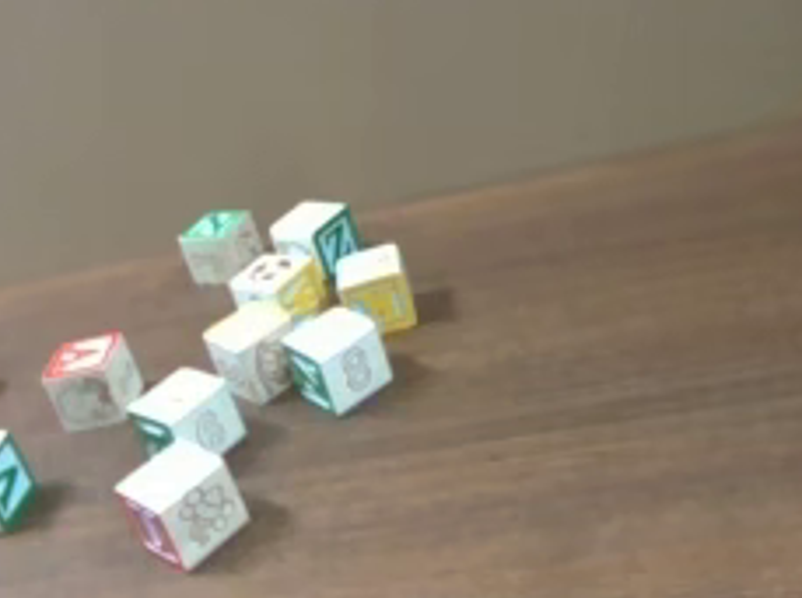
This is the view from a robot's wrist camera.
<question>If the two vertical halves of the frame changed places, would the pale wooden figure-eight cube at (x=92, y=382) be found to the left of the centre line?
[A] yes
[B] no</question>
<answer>B</answer>
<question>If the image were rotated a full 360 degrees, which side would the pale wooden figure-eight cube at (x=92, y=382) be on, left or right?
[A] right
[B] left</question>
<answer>B</answer>
